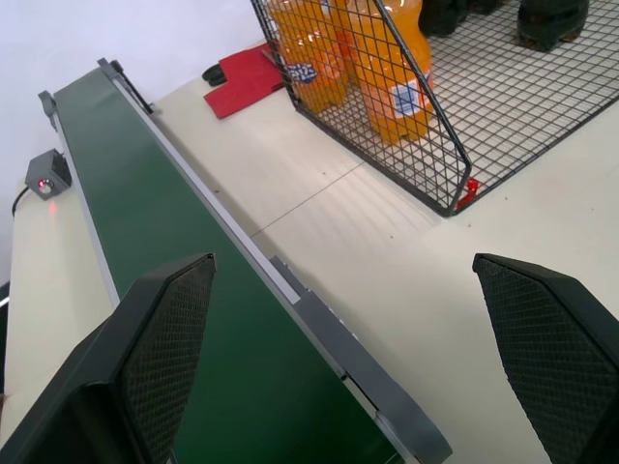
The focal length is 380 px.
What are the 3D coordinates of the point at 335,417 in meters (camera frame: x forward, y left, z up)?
(0.156, -0.011, -0.075)

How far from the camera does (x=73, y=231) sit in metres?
0.452

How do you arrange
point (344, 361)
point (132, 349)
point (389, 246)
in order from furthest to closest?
point (389, 246), point (344, 361), point (132, 349)

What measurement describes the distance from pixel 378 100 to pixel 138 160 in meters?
0.222

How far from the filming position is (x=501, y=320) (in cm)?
9.2

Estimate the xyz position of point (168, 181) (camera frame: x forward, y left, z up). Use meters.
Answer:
(0.313, 0.114, 0.043)

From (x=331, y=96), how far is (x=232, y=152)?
0.419 feet

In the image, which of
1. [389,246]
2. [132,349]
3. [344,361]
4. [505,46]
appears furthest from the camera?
[505,46]

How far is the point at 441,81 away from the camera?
397mm

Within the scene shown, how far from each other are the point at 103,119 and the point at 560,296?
49.3 cm

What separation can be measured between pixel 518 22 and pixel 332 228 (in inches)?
11.27

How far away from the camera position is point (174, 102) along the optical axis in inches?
22.37

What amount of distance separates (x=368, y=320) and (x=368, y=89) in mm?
191

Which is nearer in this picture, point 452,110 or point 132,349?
point 132,349

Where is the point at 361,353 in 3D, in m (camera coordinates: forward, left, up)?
(0.171, -0.023, -0.053)

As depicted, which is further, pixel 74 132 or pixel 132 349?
pixel 74 132

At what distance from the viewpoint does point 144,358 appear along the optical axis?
0.063 meters

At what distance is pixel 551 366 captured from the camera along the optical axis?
7.2cm

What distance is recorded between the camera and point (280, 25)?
36.5 cm

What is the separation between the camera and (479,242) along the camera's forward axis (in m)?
0.269

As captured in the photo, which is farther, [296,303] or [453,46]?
[453,46]

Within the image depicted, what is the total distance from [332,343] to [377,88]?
8.71 inches

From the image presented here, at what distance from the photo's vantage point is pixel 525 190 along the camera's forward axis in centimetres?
28.3
